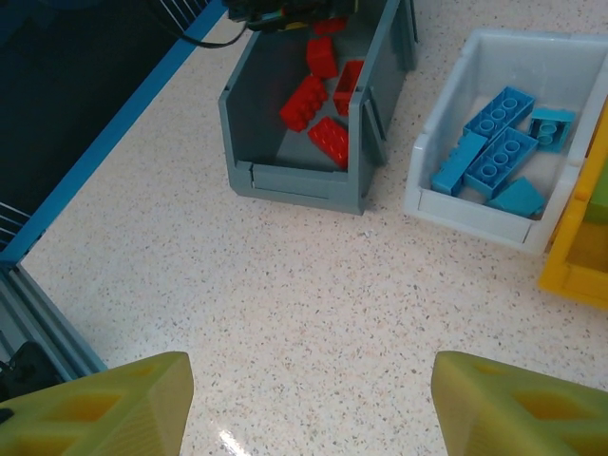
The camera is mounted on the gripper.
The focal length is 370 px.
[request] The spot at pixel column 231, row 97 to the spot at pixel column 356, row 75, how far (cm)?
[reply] 17.0 centimetres
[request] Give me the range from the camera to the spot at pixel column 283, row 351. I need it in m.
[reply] 0.363 metres
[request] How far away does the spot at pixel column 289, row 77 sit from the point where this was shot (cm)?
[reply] 45.7 centimetres
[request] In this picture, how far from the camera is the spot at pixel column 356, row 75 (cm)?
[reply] 45.5 centimetres
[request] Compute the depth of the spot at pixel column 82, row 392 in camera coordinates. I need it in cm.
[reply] 7.0 centimetres
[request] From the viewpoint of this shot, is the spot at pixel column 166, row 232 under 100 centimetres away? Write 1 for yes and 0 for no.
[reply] 1
